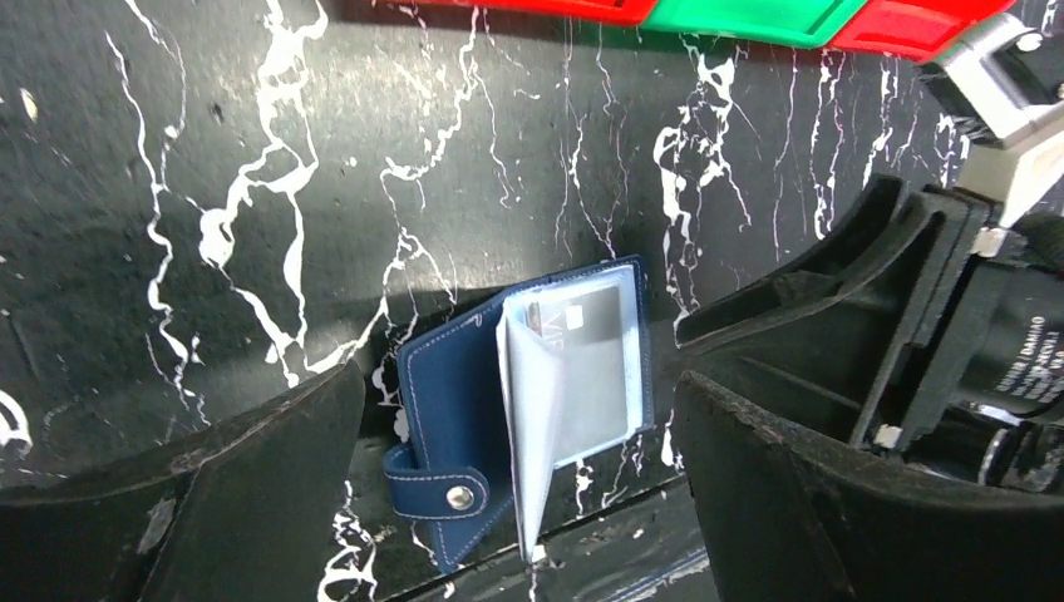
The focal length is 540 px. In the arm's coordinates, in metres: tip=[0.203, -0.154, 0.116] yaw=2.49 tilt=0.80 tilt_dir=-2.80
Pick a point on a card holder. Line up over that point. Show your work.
Card holder: at (471, 398)
Going straight down, the gripper lands at: (401, 298)
Gap right in the image ≈ 0.018 m
Gap up in the image ≈ -0.038 m
Image right, in the arm's axes = (cos(yaw), sin(yaw)) = (cos(2.49), sin(2.49)) = (-0.795, 0.606)
Image up, in the arm's axes = (-sin(yaw), cos(yaw)) = (-0.606, -0.795)
Move = gap right × image right + gap up × image up = 0.018 × (-0.795, 0.606) + (-0.038) × (-0.606, -0.795) = (0.009, 0.041) m
Goal = tip + move = (0.203, -0.154) + (0.009, 0.041) = (0.212, -0.113) m
Distance to move = √(0.009² + 0.041²) = 0.042 m
Lined up before the move (within 0.02 m)? 0.042 ≥ 0.02, so no
